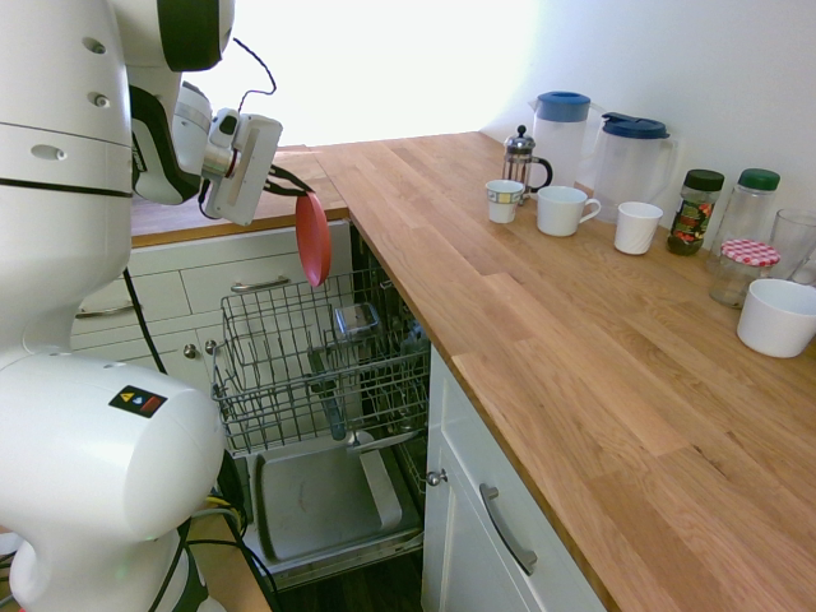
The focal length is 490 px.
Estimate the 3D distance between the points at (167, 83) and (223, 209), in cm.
35.0
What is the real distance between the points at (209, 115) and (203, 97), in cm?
2.6
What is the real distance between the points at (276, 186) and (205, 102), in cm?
21.8
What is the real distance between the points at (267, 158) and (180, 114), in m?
0.204
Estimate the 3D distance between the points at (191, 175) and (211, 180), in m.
0.149
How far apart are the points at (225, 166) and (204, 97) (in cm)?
13.0
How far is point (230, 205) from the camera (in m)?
0.892
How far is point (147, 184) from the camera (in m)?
0.685
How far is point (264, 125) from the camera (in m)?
0.867
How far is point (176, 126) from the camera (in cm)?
69.6
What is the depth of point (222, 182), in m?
0.868
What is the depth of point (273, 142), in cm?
88.6
